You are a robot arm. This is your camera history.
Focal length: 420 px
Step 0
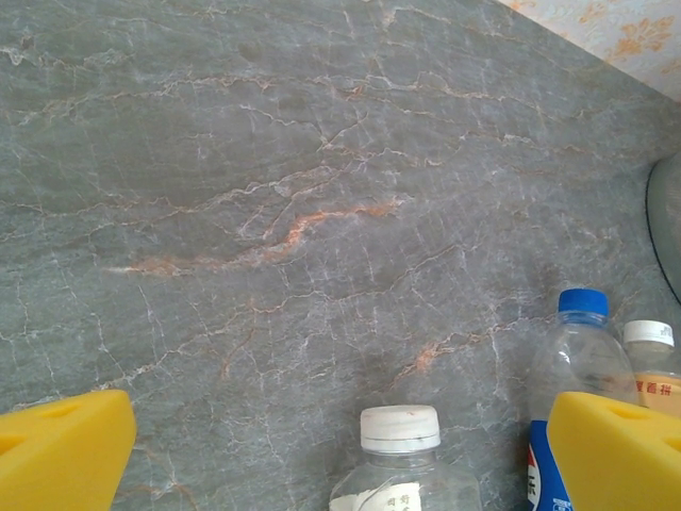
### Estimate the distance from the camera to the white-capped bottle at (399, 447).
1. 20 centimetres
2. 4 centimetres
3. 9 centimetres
1.

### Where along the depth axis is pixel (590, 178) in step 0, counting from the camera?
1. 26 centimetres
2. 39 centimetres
2.

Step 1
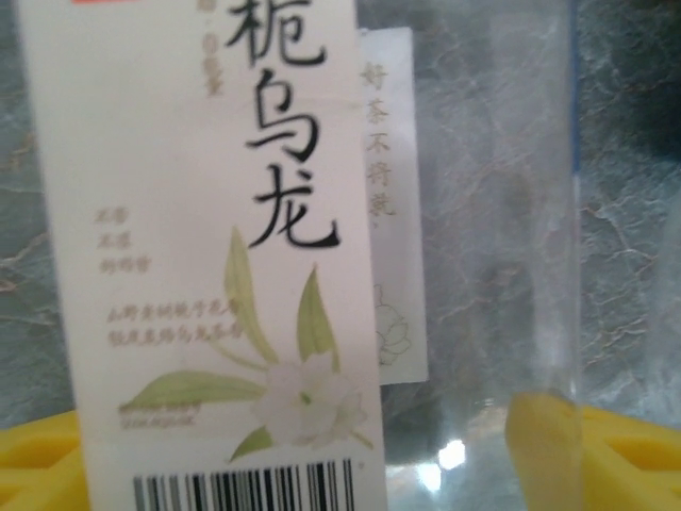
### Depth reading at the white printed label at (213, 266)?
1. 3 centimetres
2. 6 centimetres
2.

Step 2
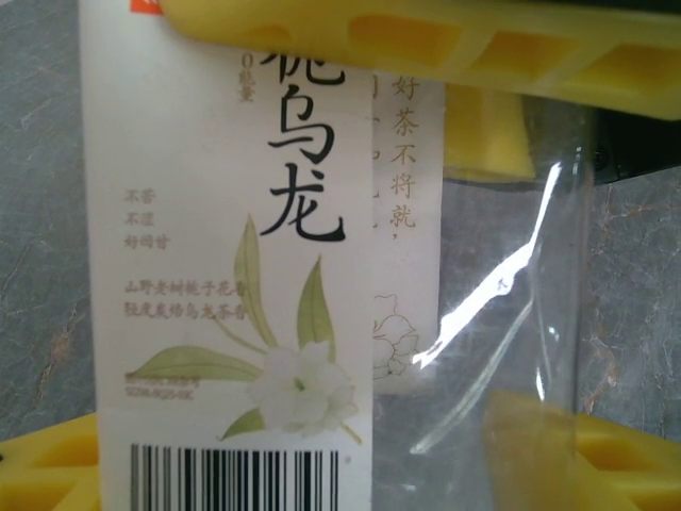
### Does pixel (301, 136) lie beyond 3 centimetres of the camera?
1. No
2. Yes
2.

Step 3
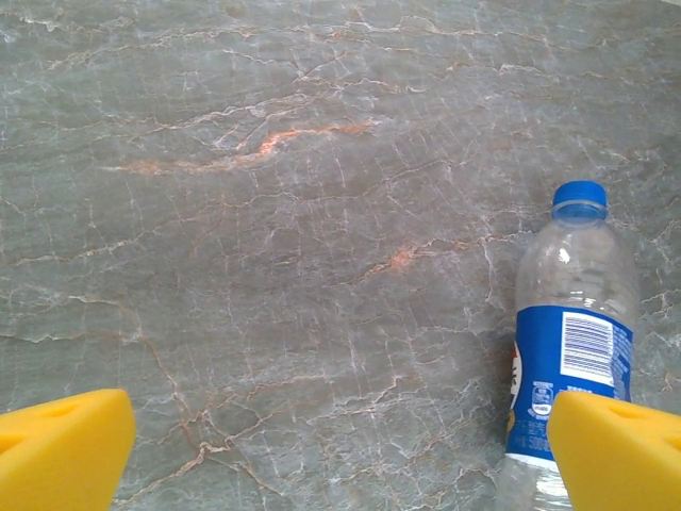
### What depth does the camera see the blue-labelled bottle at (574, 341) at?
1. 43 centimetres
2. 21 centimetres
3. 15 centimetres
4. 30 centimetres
2.

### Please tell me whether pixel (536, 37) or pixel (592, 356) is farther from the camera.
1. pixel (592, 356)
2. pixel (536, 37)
2.

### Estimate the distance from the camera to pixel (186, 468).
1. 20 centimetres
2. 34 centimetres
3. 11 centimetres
1.

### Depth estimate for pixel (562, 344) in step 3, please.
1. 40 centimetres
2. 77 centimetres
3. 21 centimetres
3.

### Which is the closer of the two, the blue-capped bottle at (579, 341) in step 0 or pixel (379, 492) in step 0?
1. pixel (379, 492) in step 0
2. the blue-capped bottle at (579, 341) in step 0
1.

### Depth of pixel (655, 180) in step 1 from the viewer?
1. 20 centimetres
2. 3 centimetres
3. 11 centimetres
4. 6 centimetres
3.

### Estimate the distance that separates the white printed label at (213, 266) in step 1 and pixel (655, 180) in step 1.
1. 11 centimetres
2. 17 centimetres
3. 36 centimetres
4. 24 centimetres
1.

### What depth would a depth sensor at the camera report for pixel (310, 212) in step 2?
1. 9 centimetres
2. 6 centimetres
2.

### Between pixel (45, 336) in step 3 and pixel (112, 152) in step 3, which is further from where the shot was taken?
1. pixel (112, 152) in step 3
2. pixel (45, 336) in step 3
1.

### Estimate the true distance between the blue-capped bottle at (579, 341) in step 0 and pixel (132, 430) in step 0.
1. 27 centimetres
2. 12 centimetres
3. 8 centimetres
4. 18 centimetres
1.

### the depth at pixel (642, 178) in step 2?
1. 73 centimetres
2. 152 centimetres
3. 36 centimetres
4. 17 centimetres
3.

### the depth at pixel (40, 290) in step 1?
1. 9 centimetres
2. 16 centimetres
1.

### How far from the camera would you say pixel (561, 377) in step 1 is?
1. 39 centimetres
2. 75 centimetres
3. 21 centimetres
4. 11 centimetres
4.

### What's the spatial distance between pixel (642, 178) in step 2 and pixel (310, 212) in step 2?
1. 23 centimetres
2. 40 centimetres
2.

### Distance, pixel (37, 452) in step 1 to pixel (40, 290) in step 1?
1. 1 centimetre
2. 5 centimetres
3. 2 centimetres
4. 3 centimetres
4.

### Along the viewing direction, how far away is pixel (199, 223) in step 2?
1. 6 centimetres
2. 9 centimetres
1.

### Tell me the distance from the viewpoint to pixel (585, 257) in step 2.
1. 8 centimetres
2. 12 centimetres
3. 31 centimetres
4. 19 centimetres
3.

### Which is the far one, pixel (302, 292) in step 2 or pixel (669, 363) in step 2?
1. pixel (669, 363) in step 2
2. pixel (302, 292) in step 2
1.

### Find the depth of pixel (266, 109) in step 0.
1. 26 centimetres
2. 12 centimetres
1.

